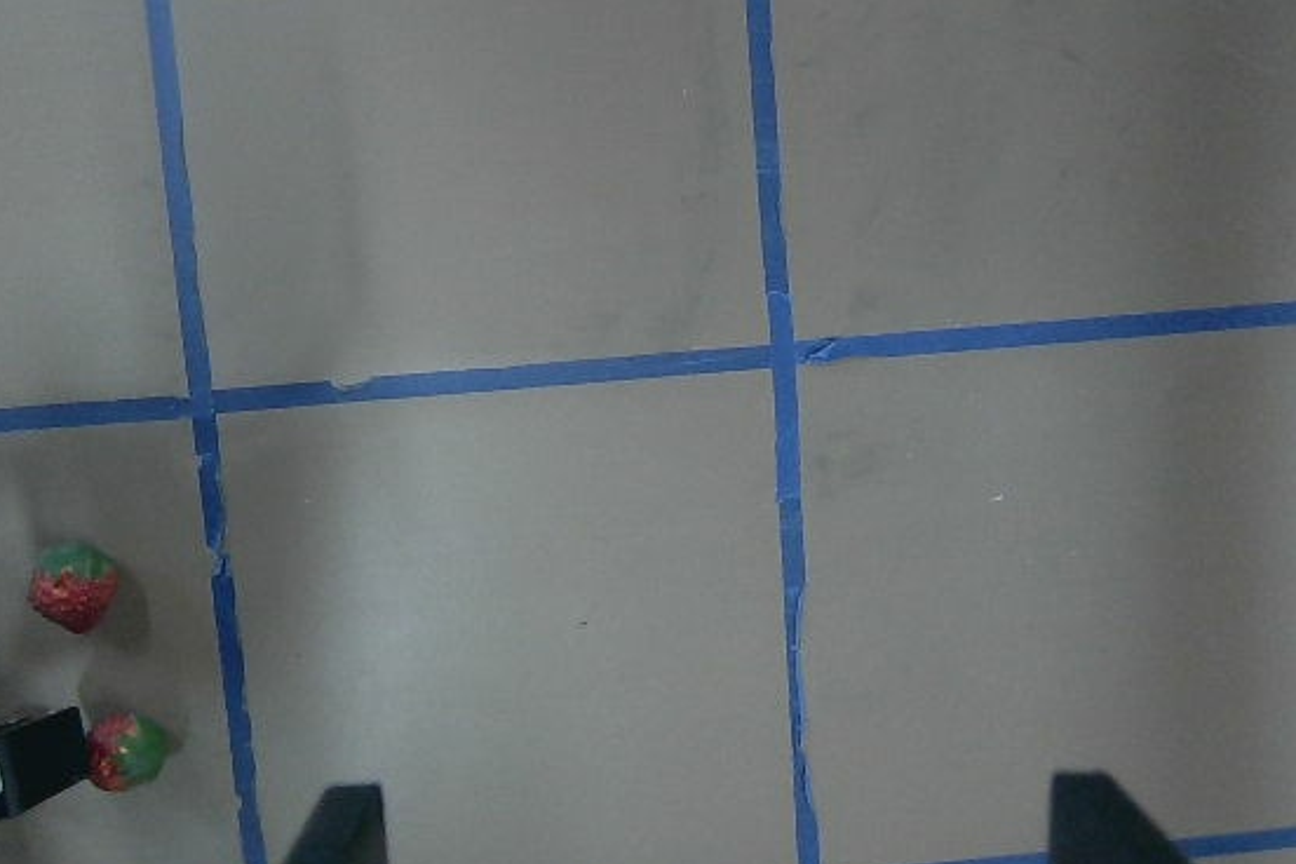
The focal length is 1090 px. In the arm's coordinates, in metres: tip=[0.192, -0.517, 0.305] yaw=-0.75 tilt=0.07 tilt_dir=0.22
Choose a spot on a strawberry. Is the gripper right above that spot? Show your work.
Strawberry: pixel (73, 585)
Going straight down, the gripper lands at: (635, 517)
Offset right in the picture ~ -0.224 m
Offset up in the picture ~ -0.018 m
Picture right, in the arm's axes = (cos(yaw), sin(yaw)) = (cos(-0.75), sin(-0.75)) = (0.732, -0.682)
Picture up, in the arm's axes = (-sin(yaw), cos(yaw)) = (0.682, 0.732)
Move = offset right * picture right + offset up * picture up = -0.224 * (0.732, -0.682) + (-0.018) * (0.682, 0.732) = (-0.176, 0.140) m
Goal = tip + move = (0.192, -0.517) + (-0.176, 0.140) = (0.016, -0.377) m
Distance to move = sqrt((-0.176)**2 + 0.140**2) = 0.225 m
Lined up (within 0.02 m)? 0.225 >= 0.02, so no
